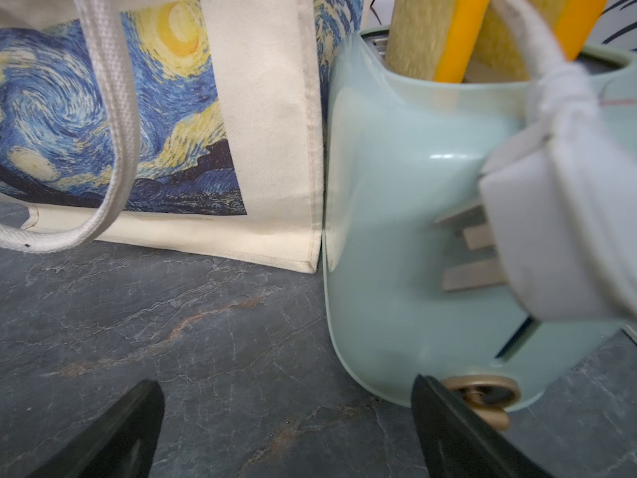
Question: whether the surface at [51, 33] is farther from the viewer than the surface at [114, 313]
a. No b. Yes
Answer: a. No

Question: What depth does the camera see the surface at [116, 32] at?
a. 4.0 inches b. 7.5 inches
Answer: a. 4.0 inches

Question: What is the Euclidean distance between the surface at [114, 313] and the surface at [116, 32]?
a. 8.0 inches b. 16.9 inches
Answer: a. 8.0 inches

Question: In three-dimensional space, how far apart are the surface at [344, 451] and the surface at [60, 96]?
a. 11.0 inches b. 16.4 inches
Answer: a. 11.0 inches

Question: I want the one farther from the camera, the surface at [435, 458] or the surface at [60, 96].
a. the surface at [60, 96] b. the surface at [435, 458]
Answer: a. the surface at [60, 96]

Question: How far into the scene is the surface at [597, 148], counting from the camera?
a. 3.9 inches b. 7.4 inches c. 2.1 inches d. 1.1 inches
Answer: c. 2.1 inches

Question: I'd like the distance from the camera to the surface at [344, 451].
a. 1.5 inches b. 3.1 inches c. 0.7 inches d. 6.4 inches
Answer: d. 6.4 inches

